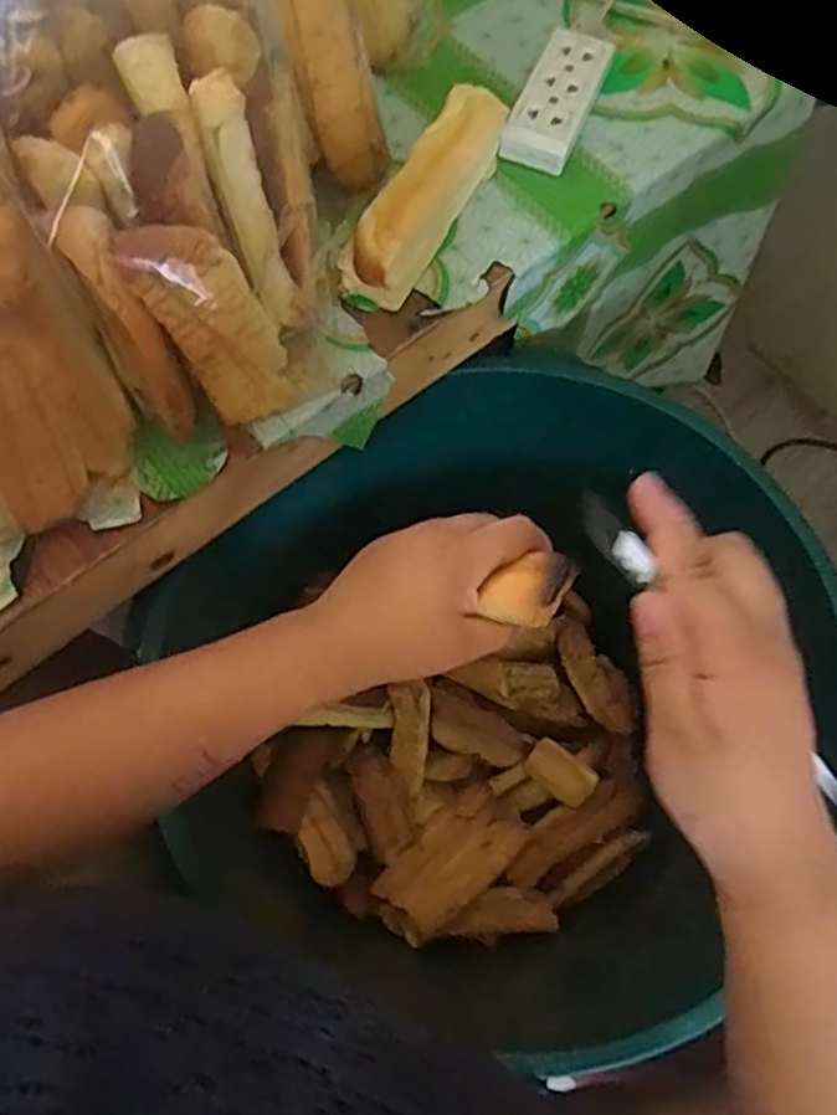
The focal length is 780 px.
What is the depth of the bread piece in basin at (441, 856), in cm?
68.6
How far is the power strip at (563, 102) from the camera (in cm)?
51.4
